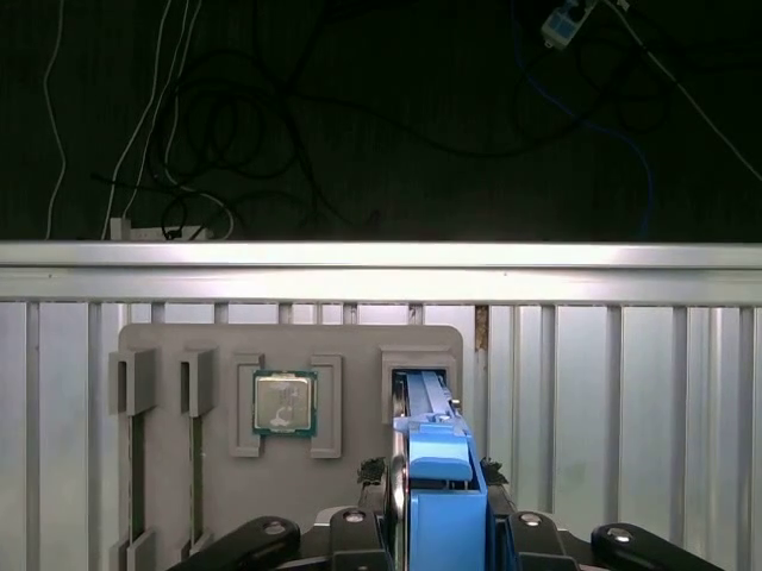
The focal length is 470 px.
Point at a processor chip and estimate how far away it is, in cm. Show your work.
Location: (283, 393)
Opposite edges: (285, 371), (285, 434)
Apparent size = 434 - 371 = 63 px
Real size ≈ 3.6 cm
Distance from the camera = focal length × real size / apparent size = 470 × 3.6 / 63 = 26.9 cm
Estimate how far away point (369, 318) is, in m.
0.287
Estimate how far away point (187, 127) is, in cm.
114.1
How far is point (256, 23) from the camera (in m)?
1.127
